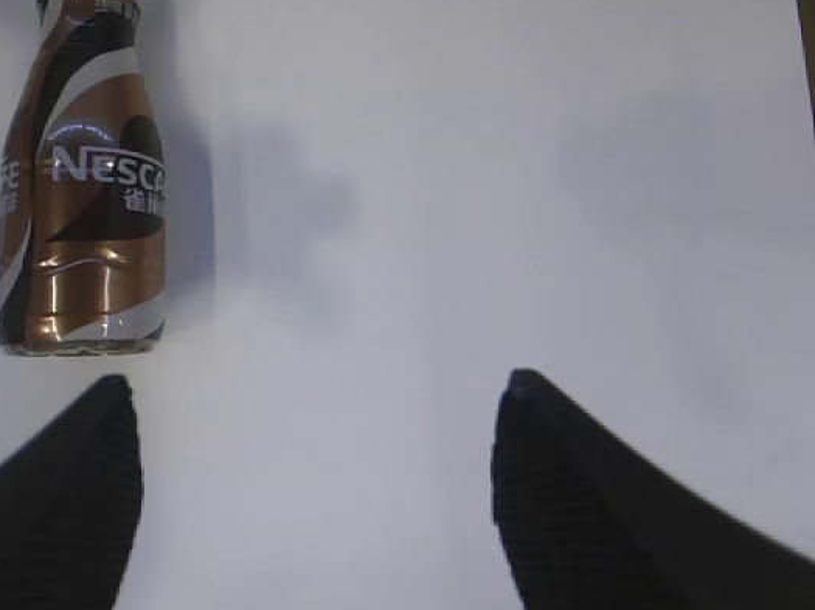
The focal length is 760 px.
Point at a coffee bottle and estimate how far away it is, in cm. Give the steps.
Location: (81, 232)
Edge pixels: (7, 135), (158, 138)
Apparent span = sqrt((158 - 7)^2 + (138 - 135)^2) = 151 px
Actual span ≈ 5.2 cm
Distance from the camera = focal length * actual span / apparent span = 760 * 5.2 / 151 = 26.2 cm
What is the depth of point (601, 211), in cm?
33.6
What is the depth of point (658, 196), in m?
0.34
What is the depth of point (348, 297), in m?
0.32
